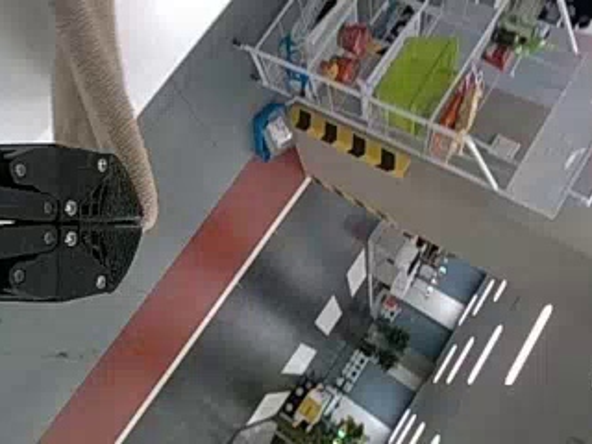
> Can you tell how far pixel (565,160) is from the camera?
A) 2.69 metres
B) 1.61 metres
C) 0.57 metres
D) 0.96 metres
B
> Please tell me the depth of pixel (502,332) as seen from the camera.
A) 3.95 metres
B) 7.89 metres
B
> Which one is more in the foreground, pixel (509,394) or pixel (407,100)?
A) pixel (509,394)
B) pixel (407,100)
B
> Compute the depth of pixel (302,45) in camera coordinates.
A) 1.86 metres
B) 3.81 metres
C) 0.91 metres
A
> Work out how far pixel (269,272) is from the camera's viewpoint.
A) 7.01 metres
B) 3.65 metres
B
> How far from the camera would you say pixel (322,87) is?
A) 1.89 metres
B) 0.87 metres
A
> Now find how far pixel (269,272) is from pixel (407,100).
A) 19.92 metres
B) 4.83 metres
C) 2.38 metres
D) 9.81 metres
C
